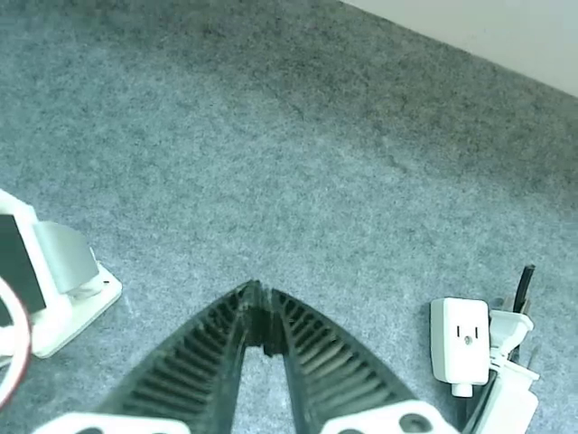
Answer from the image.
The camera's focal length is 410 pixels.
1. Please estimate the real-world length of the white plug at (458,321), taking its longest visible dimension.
About 5.6 cm, I think.
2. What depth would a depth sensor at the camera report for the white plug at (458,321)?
The depth is 24.2 cm.
